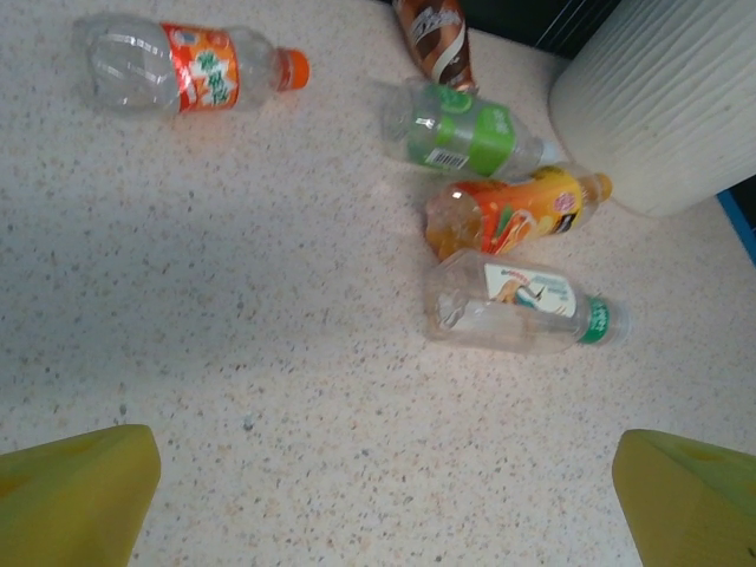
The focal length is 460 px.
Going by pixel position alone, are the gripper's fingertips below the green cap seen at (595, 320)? Yes.
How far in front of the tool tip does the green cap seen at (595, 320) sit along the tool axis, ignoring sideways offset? 22.6cm or so.
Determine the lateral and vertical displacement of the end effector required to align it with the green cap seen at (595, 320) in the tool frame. It's 15.7cm right and 10.7cm down.
